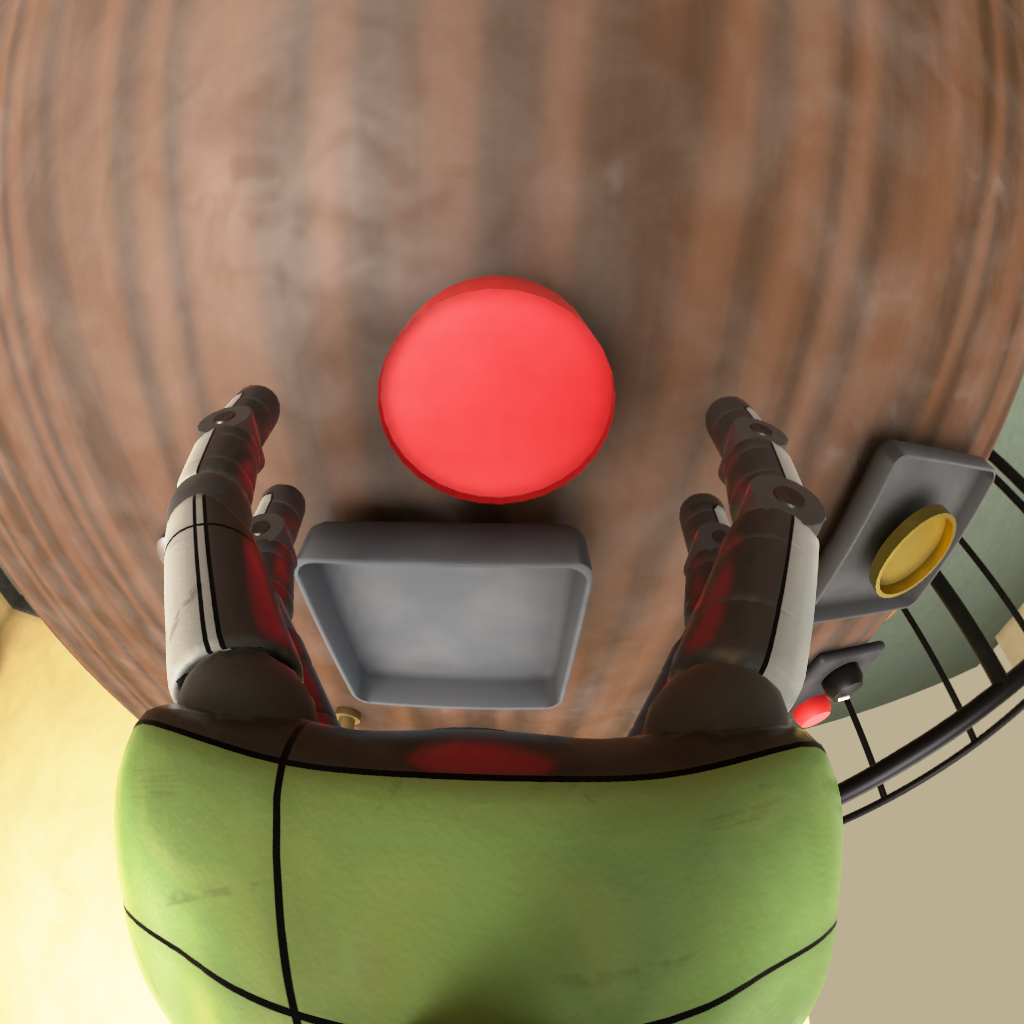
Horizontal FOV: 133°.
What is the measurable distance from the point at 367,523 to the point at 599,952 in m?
0.171

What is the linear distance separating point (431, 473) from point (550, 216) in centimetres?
9.6

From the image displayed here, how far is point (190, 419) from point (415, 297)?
0.385 feet

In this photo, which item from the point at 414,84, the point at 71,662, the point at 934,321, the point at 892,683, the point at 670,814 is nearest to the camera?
the point at 670,814

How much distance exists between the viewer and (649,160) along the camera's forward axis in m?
0.105

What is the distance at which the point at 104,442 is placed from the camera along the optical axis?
0.524 feet

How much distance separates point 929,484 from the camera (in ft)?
0.564

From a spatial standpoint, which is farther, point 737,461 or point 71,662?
point 71,662

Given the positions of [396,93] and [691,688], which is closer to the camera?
[691,688]

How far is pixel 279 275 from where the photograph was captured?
0.411 ft

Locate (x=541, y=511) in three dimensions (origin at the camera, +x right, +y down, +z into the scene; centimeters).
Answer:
(1.3, 0.0, 19.4)

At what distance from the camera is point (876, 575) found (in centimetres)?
18.3

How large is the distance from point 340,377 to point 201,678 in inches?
5.31

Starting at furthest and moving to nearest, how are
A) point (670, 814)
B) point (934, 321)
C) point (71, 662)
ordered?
point (71, 662) → point (934, 321) → point (670, 814)

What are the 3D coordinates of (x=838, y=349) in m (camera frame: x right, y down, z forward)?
(0.138, -0.069, 0.142)

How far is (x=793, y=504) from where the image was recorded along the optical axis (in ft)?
0.238

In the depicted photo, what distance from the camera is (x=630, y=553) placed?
0.211 metres

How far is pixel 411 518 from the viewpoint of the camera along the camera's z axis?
7.68 inches

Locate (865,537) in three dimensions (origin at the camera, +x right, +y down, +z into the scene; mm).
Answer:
(201, 15, 195)

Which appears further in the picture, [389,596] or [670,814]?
[389,596]

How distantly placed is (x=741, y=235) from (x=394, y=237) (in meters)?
0.119

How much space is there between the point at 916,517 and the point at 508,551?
213mm

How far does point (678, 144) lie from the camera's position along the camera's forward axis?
0.100m
